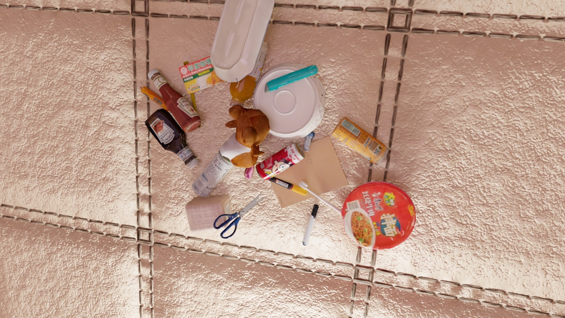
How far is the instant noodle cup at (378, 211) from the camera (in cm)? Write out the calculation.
Endpoints: (341, 215), (416, 215)
Real size ≈ 20.2 cm
Size in pixels = 416 - 341 = 75 px
Focal length ≈ 410 px
Distance from the camera = focal length · real size / size in pixels = 410 · 20.2 / 75 = 110.4 cm
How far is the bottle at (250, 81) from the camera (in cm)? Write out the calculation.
Endpoints: (268, 46), (230, 94)
Real size ≈ 16.0 cm
Size in pixels = √((268 - 230)² + (94 - 46)²) = 61 px
Distance from the camera = focal length · real size / size in pixels = 410 · 16.0 / 61 = 107.5 cm
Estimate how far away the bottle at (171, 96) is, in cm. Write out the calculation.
Endpoints: (147, 74), (200, 126)
Real size ≈ 20.9 cm
Size in pixels = √((200 - 147)² + (126 - 74)²) = 74 px
Distance from the camera = focal length · real size / size in pixels = 410 · 20.9 / 74 = 115.8 cm
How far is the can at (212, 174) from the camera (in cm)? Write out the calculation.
Endpoints: (226, 158), (197, 194)
Real size ≈ 13.7 cm
Size in pixels = √((226 - 197)² + (194 - 158)²) = 46 px
Distance from the camera = focal length · real size / size in pixels = 410 · 13.7 / 46 = 122.1 cm
